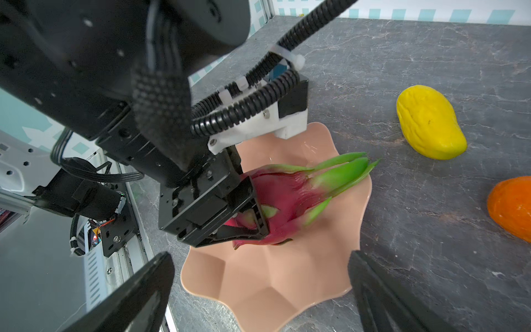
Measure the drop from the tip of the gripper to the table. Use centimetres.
Approximately 17.3 cm
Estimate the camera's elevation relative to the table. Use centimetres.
Approximately 27.3 cm
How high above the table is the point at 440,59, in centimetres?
Approximately 0.0 cm
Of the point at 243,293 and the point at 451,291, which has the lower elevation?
The point at 451,291
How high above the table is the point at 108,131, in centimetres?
Approximately 22.7 cm
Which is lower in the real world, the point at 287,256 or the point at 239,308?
The point at 287,256
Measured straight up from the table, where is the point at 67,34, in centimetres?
Approximately 26.8 cm
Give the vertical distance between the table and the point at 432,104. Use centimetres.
Approximately 5.0 cm
